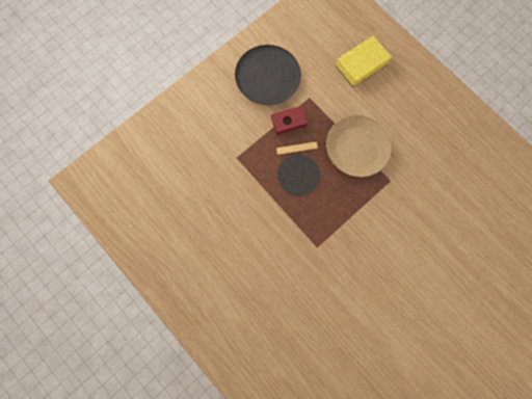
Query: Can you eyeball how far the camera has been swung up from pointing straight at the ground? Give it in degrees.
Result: 12
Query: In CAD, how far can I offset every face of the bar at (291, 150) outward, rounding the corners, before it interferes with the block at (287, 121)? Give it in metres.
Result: 0.033
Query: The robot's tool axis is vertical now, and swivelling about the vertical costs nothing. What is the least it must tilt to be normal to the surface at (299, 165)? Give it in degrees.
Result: 0
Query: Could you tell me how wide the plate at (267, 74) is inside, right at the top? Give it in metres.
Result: 0.162
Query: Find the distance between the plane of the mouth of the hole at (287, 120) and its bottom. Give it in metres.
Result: 0.016
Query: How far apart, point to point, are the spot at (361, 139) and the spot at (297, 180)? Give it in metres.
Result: 0.185
